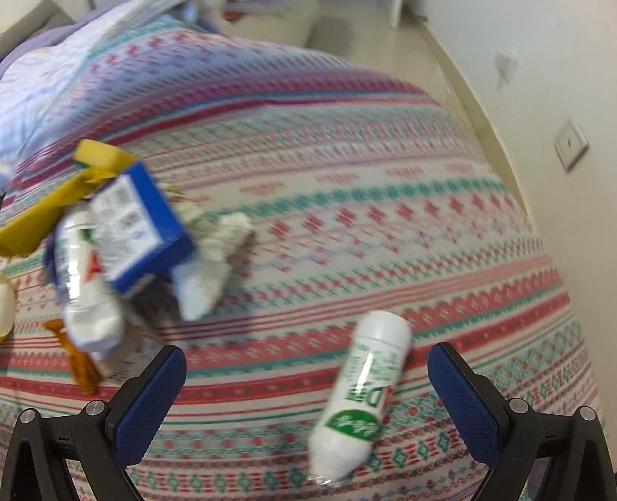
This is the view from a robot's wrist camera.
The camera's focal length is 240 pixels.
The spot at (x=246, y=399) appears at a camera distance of 163 mm.
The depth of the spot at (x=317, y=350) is 179 mm.
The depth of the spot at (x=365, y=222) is 221 mm.
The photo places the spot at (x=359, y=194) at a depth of 232 mm.
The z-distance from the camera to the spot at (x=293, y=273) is 202 mm.
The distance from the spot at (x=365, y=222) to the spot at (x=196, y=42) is 267 mm.
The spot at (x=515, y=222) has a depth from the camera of 224 mm.
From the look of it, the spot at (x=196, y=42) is 197 mm from the camera.
